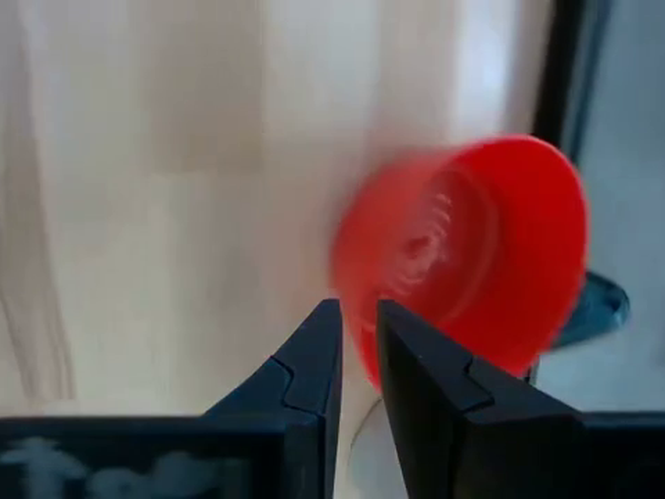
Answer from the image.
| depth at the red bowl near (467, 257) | 230mm |
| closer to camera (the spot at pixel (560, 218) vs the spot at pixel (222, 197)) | the spot at pixel (222, 197) |
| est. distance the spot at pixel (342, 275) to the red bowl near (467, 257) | 79mm |
